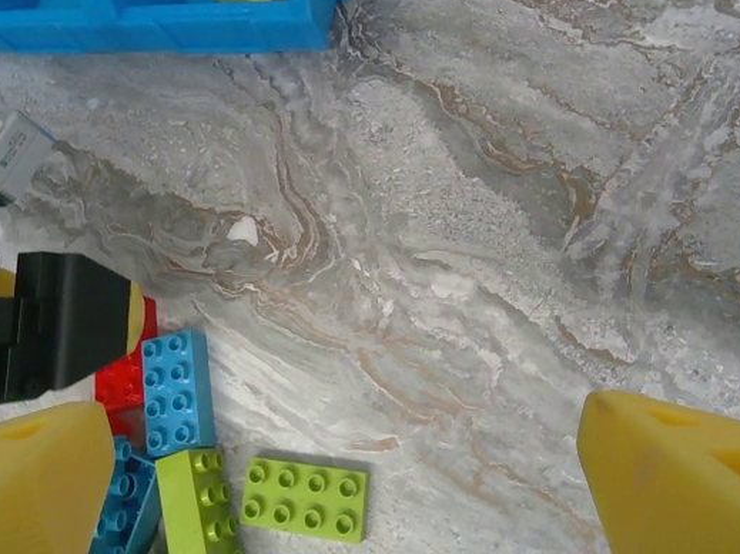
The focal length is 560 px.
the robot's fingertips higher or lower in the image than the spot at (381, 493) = higher
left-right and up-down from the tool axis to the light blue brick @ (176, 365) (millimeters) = left by 90, down by 134
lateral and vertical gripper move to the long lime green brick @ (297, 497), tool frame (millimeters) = left by 21, down by 175
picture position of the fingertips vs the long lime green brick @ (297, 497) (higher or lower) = higher
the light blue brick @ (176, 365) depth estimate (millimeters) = 305
